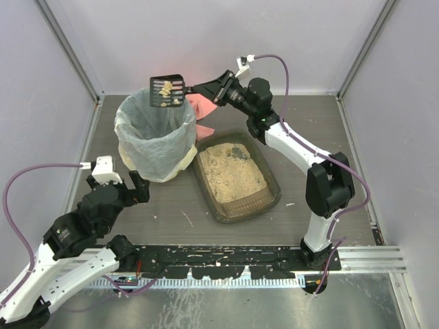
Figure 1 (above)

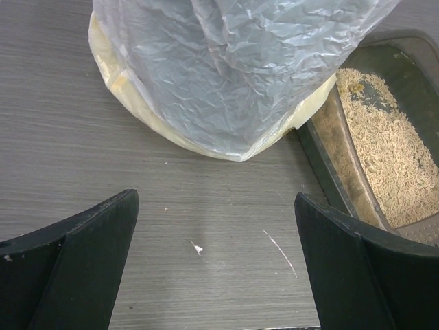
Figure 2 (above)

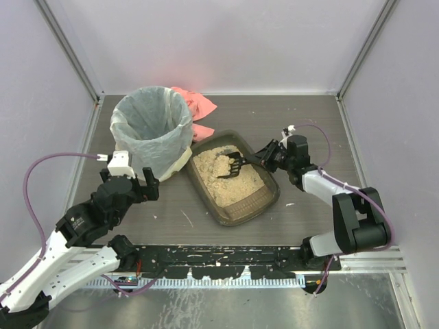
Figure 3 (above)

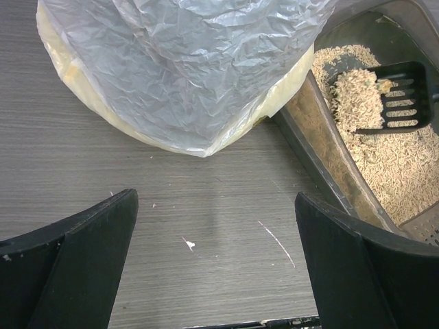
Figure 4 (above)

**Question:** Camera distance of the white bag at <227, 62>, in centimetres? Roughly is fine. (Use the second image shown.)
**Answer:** 20

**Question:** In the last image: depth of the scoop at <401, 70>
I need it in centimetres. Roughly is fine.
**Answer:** 38

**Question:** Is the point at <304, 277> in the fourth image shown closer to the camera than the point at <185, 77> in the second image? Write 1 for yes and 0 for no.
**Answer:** 0

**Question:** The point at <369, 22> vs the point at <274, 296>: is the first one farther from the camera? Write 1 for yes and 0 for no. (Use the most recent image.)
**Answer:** 1

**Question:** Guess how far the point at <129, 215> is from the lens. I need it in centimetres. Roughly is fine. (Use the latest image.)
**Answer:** 14

